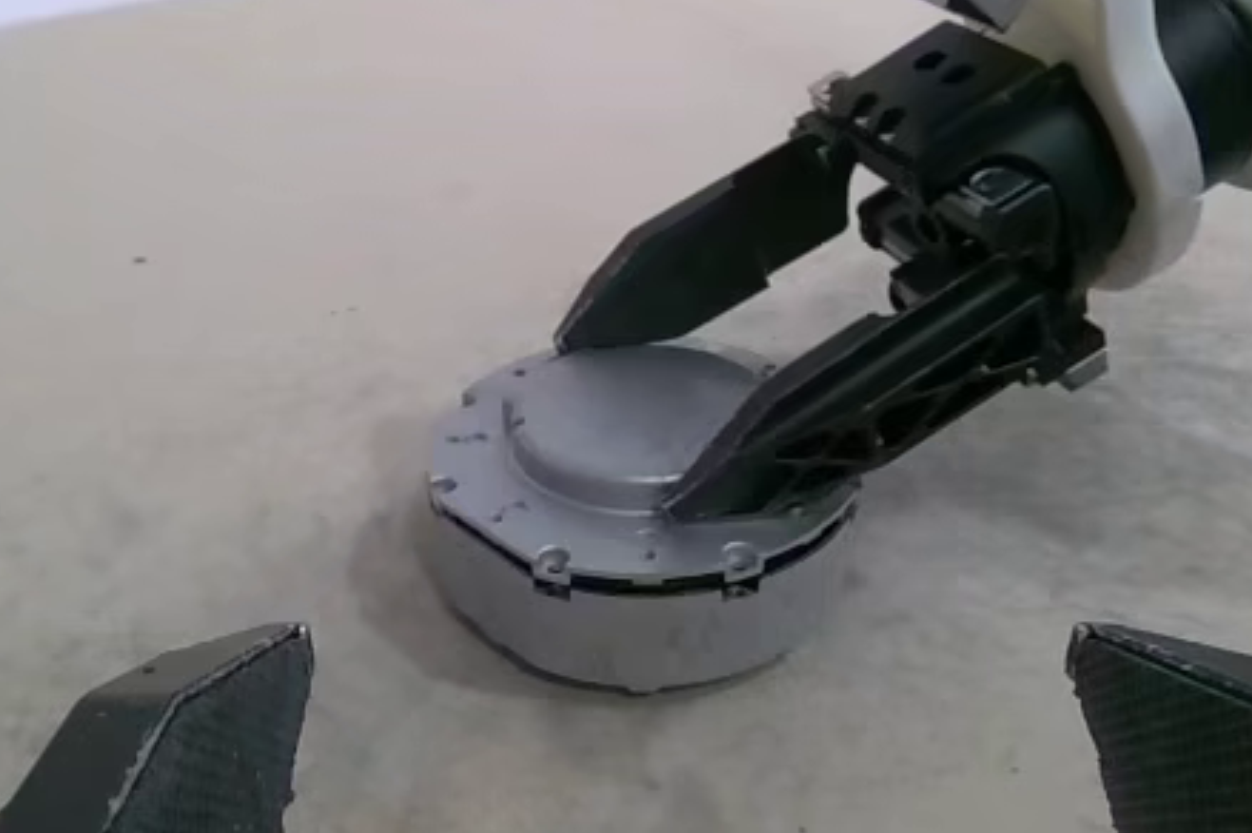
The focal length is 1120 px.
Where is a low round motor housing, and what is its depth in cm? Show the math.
Position in the image: (557, 554)
Edges: (434, 517), (851, 517)
Apparent span = 851 - 434 = 417 px
Real span ≈ 8.0 cm
Distance = focal length · real span / apparent span = 1120 · 8.0 / 417 = 21.5 cm
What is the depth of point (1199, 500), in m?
0.274
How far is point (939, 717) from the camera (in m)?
0.216
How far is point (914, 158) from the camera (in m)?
0.196
